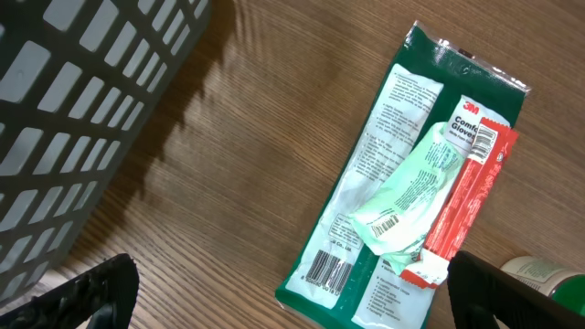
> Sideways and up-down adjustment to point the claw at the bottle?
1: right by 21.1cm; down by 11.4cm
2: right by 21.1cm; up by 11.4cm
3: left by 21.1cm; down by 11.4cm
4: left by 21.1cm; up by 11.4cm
1
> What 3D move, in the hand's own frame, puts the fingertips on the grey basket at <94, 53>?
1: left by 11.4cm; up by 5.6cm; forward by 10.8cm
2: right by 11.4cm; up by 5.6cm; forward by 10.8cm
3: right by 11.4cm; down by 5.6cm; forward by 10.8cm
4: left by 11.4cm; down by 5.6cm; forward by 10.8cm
1
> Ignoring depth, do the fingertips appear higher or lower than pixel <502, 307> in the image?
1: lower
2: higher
2
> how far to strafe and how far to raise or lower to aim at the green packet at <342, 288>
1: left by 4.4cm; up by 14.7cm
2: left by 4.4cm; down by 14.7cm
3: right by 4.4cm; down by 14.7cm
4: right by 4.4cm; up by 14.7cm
3
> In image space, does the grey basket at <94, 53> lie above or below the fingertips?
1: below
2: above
2
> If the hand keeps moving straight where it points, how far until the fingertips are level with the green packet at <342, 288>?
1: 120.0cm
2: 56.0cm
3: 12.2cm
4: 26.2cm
3
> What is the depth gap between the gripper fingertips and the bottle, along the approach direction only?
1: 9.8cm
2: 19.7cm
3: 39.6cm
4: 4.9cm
1
